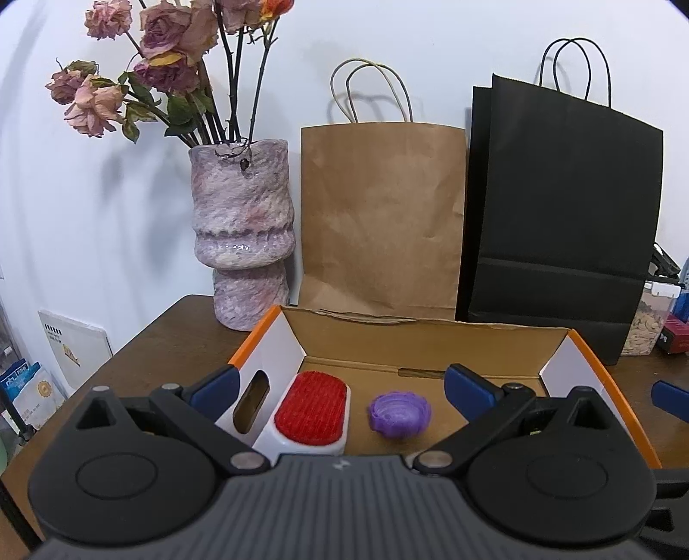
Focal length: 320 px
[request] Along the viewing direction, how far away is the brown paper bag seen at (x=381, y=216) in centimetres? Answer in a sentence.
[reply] From where the picture was taken, the brown paper bag seen at (x=381, y=216) is about 36.8 cm away.
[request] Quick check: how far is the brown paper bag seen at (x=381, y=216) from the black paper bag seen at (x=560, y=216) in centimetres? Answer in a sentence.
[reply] The segment joining the brown paper bag seen at (x=381, y=216) and the black paper bag seen at (x=560, y=216) has a length of 20.8 cm.
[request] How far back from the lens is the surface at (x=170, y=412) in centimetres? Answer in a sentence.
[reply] In this image, the depth of the surface at (x=170, y=412) is roughly 7.6 cm.
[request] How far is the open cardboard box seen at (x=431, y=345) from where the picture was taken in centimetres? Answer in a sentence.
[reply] Looking through the camera, the open cardboard box seen at (x=431, y=345) is about 32.7 cm away.
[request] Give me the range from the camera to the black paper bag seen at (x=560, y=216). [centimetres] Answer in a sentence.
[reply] The distance between the lens and the black paper bag seen at (x=560, y=216) is 28.6 cm.
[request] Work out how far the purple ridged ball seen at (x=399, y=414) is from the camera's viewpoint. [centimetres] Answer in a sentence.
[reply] The distance between the lens and the purple ridged ball seen at (x=399, y=414) is 25.5 cm.
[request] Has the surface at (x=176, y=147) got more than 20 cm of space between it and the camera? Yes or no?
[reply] Yes
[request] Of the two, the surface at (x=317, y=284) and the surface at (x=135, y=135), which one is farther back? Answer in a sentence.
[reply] Checking the surface at (x=317, y=284) against the surface at (x=135, y=135), the farther from the camera turns out to be the surface at (x=317, y=284).
